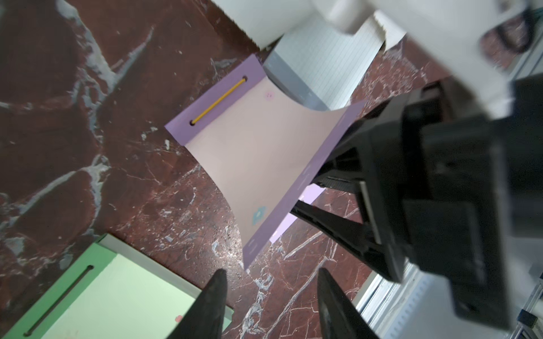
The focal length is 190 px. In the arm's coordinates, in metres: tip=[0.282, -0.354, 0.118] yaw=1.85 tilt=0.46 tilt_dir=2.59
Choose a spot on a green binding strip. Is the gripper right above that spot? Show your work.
Green binding strip: pixel (78, 277)
Going straight down, the gripper lands at: (235, 204)
Offset right in the image ≈ -0.120 m
Offset up in the image ≈ -0.032 m
Image right, in the arm's axes = (cos(yaw), sin(yaw)) = (cos(1.85), sin(1.85)) = (-0.276, 0.961)
Image up, in the arm's axes = (-sin(yaw), cos(yaw)) = (-0.961, -0.276)
Move = offset right × image right + offset up × image up = -0.120 × (-0.276, 0.961) + (-0.032) × (-0.961, -0.276) = (0.064, -0.106) m
New position = tip + move = (0.282, -0.354) + (0.064, -0.106) = (0.346, -0.460) m
Distance to move = √(0.064² + (-0.106)²) = 0.124 m
Lined up (within 0.02 m)? 0.124 ≥ 0.02, so no
